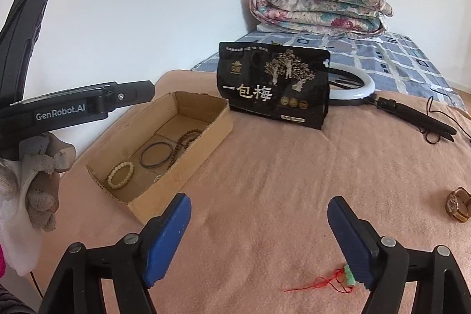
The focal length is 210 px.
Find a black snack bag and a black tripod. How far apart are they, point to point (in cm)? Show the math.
Black snack bag: at (274, 84), depth ≈ 40.7 cm
Black tripod: at (388, 101), depth ≈ 42.1 cm
Offset in the image plane ≈ 26.7 cm
Depth offset = 42.1 - 40.7 = 1.4 cm
Straight-line distance = √(offset in the image plane² + depth offset²) = √(26.7² + 1.4²) = 26.7 cm
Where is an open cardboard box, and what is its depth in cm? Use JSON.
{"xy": [200, 156], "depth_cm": 34.1}
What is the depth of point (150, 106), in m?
0.414
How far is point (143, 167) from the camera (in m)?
0.356
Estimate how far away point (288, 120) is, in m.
0.434
